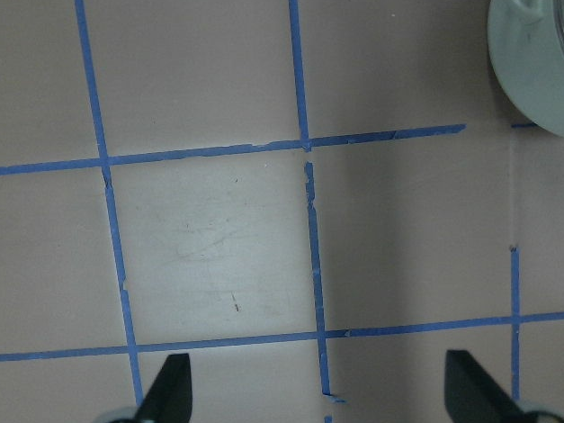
Operator: How far away from the viewer does point [531, 273] sit, in centimetres? Answer in a sentence.
Robot: From where the picture was taken, point [531, 273] is about 50.0 cm away.
Operator: What's the z-distance of point [184, 337] from the camera, in centimetres? Tell me briefly.
Robot: Point [184, 337] has a depth from the camera of 52.1 cm.
Operator: Point [248, 97] is less than 20 cm from camera, true?
Robot: nope
Operator: How far away does point [66, 376] sit from the point where this was shot, in centimetres? Answer in a sentence.
Robot: Seen from the camera, point [66, 376] lies at a depth of 53.2 cm.
Operator: Determine whether point [486, 200] is located at a distance greater than 30 cm from the camera.
Robot: yep
Operator: Camera distance of point [76, 316], in centimetres? Tell me briefly.
Robot: The depth at point [76, 316] is 51.9 cm.
